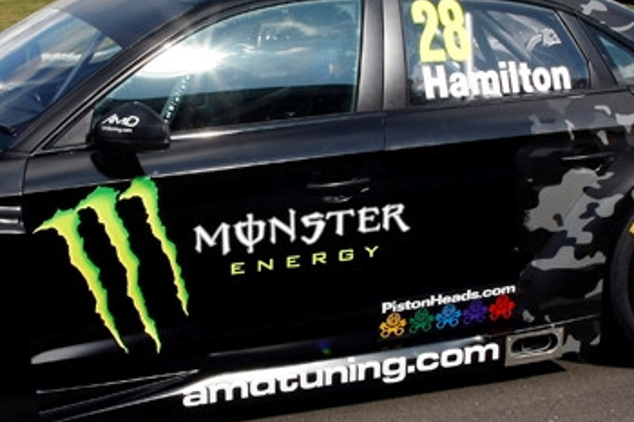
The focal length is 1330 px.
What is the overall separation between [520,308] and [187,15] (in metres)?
1.57

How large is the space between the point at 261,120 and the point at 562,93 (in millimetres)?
1178

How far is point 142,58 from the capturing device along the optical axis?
14.2 feet

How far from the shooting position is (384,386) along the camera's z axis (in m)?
4.68

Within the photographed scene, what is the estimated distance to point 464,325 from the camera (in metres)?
4.74

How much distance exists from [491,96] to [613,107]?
0.49 metres

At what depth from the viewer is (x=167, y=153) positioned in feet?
13.8

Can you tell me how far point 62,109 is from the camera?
4199mm

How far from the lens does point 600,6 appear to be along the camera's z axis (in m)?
5.14

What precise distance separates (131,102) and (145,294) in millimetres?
613

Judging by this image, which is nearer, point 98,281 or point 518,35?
point 98,281

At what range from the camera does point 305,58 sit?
4541mm

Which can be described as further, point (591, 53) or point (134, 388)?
point (591, 53)

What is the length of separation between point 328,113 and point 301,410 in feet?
3.48

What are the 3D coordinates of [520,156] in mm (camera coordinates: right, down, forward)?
(703, -190, 4721)

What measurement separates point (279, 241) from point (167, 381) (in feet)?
1.90

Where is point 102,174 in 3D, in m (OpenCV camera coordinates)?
(-0.67, -0.11, 4.12)

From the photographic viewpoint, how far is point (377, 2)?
4.69 metres

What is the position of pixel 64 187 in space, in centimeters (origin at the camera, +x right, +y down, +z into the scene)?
(-78, -7, 408)

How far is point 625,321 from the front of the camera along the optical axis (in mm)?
5014
